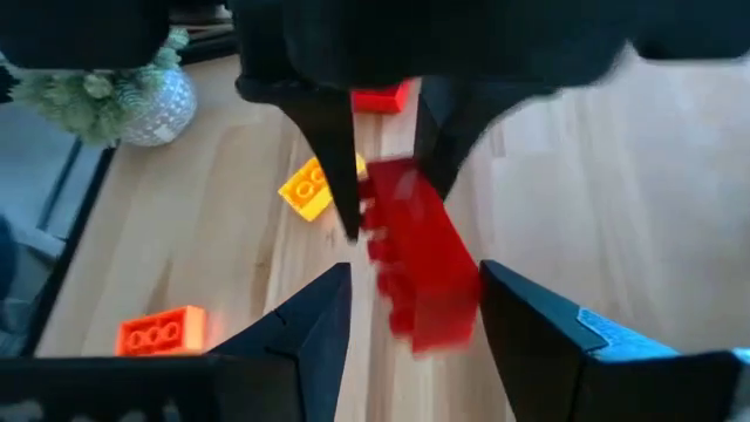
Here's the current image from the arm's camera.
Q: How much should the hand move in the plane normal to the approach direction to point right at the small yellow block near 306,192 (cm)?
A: In the tool frame, pointing the fingers straight at the small yellow block near 306,192 calls for a shift of 7.1 cm to the left and 3.6 cm down.
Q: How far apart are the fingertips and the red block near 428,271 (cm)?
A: Around 0.4 cm to the red block near 428,271.
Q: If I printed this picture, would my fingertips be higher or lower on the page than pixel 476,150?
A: The fingertips are lower in the picture.
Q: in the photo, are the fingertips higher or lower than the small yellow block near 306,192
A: In the photo, the fingertips appear lower than the small yellow block near 306,192.
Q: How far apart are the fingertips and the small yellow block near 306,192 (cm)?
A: Around 20.8 cm to the small yellow block near 306,192.
